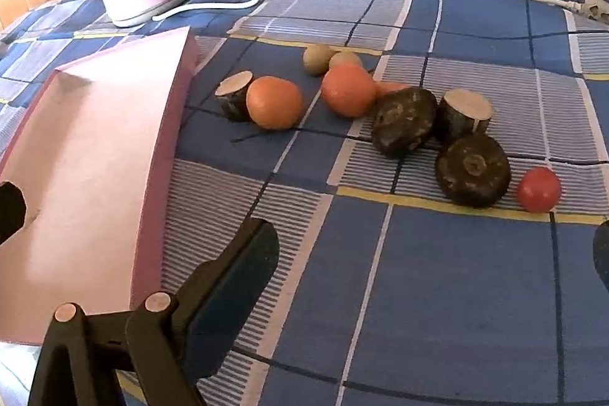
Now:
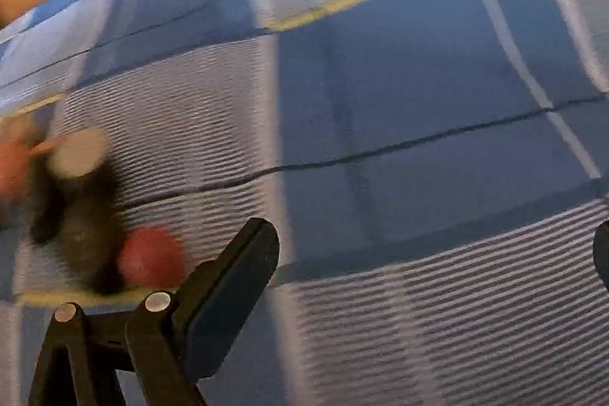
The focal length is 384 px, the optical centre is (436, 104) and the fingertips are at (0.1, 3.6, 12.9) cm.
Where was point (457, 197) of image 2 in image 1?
out of view
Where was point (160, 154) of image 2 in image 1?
[516, 129]
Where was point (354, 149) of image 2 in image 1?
out of view
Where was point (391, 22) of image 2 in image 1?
out of view
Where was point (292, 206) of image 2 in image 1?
out of view
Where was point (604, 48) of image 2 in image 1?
out of view
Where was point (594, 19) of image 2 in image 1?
out of view
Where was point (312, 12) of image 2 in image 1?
out of view
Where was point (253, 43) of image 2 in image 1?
[573, 81]
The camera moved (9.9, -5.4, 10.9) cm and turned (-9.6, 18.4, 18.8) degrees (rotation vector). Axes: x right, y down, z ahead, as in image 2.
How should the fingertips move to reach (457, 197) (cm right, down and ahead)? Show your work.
Same point in image 1: out of view, so can't triangulate
Depth ≈ 14.2 cm
Right of the camera = (x - centre x) · depth / focal length = (457 - 436) · 14.2 / 384 = 0.8 cm
Down from the camera = (y - centre y) · depth / focal length = (197 - 104) · 14.2 / 384 = 3.4 cm
From the fingertips = (right, down, depth) - fingertips = (0.8, 3.4, 14.2) - (0.1, 3.6, 12.9) = (0.7, -0.2, 1.3) cm
If I closed now, would that point be between the fingertips? maybe
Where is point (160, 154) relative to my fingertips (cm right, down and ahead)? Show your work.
Same point in image 1: (516, 129)
Lens distortion: too large to triangulate
Depth ≈ 15.0 cm
Right of the camera ≈ -13.4 cm
Down from the camera ≈ 2.4 cm
From the fingertips = (right, down, depth) - fingertips = (-13.4, 2.4, 15.0) - (0.1, 3.6, 12.9) = (-13.5, -1.2, 2.1) cm
If I closed now, would that point be between the fingertips? no
